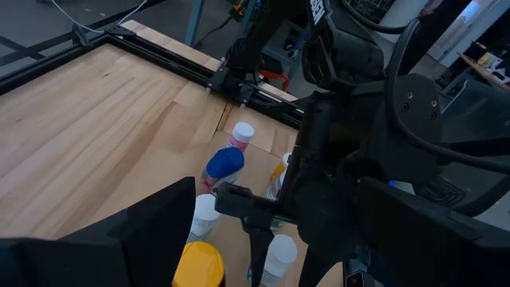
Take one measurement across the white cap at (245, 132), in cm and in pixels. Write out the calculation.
Physical span ≈ 3.9 cm
Edge pixels: (234, 127), (252, 136)
Span in the image = √((252 − 234)² + (136 − 127)²) = 20 px
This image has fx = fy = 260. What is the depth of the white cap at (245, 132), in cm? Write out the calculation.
Depth = focal length × physical span ÷ span in the image = 260 × 3.9 ÷ 20 = 50.7 cm
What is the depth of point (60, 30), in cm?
212.2
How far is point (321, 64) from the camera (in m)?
0.241
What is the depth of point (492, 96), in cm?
93.3
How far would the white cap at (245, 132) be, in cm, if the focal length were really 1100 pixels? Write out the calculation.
Depth = focal length × physical span ÷ span in the image = 1100 × 3.9 ÷ 20 = 214.5 cm
